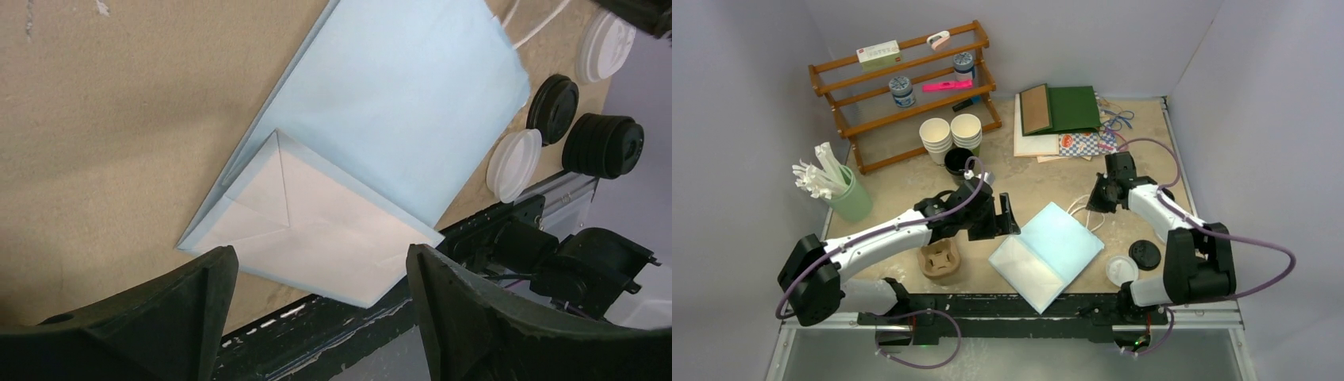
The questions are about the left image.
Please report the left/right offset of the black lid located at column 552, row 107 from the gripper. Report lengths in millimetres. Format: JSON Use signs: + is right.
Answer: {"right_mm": 258}
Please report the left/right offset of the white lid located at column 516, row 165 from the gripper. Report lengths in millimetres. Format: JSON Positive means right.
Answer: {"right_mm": 211}
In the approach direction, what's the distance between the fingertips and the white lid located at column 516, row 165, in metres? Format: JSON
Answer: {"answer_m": 0.208}
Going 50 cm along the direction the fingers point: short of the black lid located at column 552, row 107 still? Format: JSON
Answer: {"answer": false}
